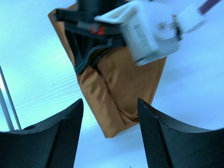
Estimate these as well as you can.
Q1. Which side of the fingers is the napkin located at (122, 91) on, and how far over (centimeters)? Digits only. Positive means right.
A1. 2.5

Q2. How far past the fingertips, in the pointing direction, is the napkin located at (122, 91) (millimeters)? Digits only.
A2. 77

